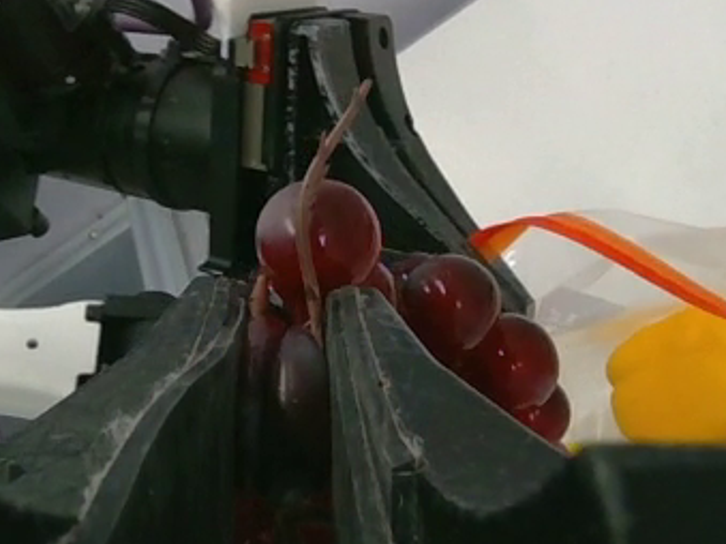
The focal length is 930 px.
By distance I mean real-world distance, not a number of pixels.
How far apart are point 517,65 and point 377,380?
2.053ft

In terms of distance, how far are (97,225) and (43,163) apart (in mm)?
510

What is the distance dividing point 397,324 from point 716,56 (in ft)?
1.839

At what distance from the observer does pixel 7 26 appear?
0.939 feet

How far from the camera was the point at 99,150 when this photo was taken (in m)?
0.334

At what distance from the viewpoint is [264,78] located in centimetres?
29.2

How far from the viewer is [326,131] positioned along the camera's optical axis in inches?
11.75

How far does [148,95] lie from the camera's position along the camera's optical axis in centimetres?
32.1

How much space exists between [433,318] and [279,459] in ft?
0.174

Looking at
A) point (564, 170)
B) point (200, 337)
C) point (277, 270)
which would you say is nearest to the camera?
point (200, 337)

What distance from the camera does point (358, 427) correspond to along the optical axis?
8.9cm

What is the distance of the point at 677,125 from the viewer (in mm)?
600

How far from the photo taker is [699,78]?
1.994ft

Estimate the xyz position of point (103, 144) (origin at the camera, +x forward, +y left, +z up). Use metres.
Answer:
(0.331, 0.095, 0.047)

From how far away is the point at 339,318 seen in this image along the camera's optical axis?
122 mm

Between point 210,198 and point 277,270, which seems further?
point 210,198

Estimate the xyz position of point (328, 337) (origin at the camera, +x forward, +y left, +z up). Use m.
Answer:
(0.122, 0.005, -0.008)

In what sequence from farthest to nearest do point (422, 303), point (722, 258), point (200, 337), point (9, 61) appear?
point (722, 258), point (9, 61), point (422, 303), point (200, 337)

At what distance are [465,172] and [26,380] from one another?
0.331m

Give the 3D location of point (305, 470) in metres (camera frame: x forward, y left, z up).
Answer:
(0.128, 0.008, -0.027)

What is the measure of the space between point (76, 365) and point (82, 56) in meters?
0.258

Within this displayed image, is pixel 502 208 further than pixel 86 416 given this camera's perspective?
Yes

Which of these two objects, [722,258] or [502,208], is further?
[502,208]
